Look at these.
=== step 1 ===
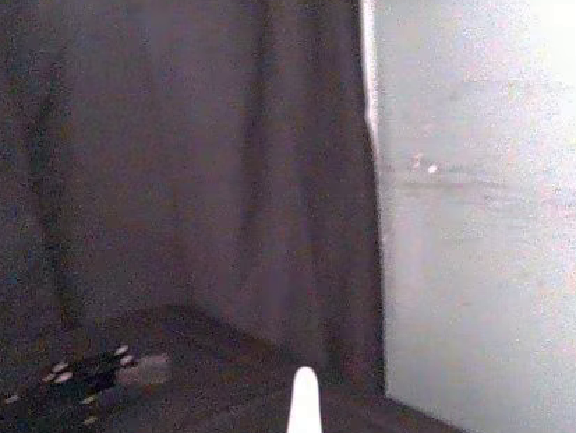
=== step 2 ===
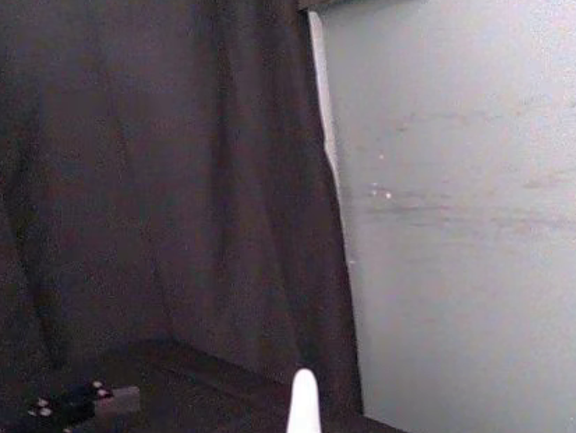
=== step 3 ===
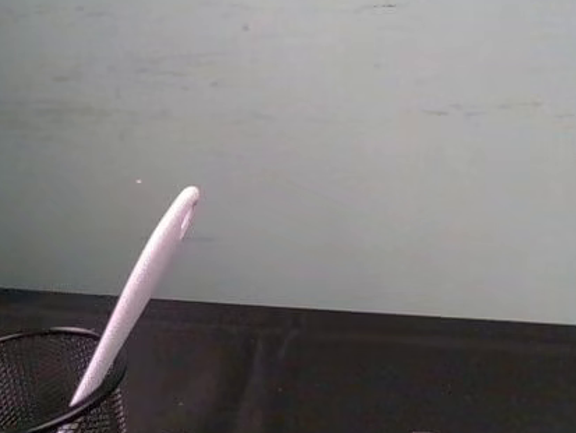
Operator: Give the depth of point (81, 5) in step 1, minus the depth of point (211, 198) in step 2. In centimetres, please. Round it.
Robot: -18
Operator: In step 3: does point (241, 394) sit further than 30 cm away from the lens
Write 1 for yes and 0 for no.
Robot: 1
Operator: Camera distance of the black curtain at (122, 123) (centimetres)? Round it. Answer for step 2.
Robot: 82
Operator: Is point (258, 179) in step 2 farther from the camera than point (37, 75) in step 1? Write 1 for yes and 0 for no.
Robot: 1
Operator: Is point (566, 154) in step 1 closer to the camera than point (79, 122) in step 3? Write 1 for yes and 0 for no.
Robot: 1
